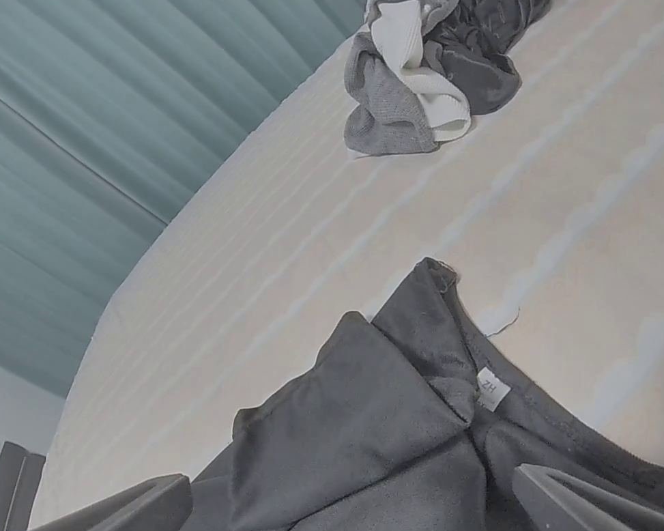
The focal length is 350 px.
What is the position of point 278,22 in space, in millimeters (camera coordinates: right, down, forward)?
(-238, -1061, 1384)

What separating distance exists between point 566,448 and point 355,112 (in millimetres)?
428

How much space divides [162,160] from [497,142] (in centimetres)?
162.0

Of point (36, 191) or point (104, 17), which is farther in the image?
point (36, 191)

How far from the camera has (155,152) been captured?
1522mm

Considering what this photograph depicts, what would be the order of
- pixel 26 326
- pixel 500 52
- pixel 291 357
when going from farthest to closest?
pixel 26 326, pixel 500 52, pixel 291 357

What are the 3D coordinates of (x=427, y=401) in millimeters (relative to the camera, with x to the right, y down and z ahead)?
(48, 68, 167)

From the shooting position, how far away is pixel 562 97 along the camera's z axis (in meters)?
0.254

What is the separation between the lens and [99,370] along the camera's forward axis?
87.6cm

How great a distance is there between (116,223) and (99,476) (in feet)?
4.773

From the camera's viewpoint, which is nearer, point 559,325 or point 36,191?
point 559,325

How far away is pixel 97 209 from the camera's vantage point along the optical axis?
1575 millimetres

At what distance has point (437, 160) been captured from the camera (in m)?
0.321

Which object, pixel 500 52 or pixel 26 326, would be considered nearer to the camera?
pixel 500 52

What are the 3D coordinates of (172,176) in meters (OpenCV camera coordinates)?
(-0.751, -0.429, 1.591)

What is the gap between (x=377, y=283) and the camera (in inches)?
10.90

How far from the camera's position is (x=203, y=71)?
141.3 centimetres

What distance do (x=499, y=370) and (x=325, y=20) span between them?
5.568 ft

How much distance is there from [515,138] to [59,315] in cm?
238.2

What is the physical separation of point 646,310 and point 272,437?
0.245 meters

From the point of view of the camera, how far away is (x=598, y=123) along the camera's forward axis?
8.34 inches

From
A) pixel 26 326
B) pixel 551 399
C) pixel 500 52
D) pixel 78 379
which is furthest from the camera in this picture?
pixel 26 326

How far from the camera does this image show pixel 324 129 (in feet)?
2.078
